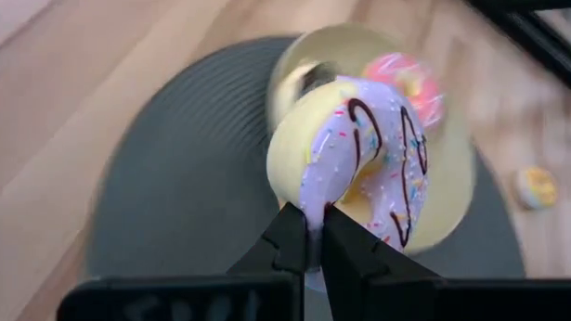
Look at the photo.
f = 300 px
Question: Give me the difference in range between the surface at x=217, y=270 and the lilac donut located at x=365, y=160, the first being farther.
A: 2.9 inches
B: 11.9 inches
C: 5.8 inches
Answer: A: 2.9 inches

Question: Give me the difference in range between the surface at x=154, y=149 and the surface at x=372, y=109, the first being farther.
A: 3.2 inches
B: 1.6 inches
Answer: A: 3.2 inches

Question: Give me the difference in range between the surface at x=525, y=147 and the surface at x=151, y=188, the first being farther.
A: 7.2 inches
B: 24.2 inches
C: 16.2 inches
D: 10.8 inches
Answer: A: 7.2 inches

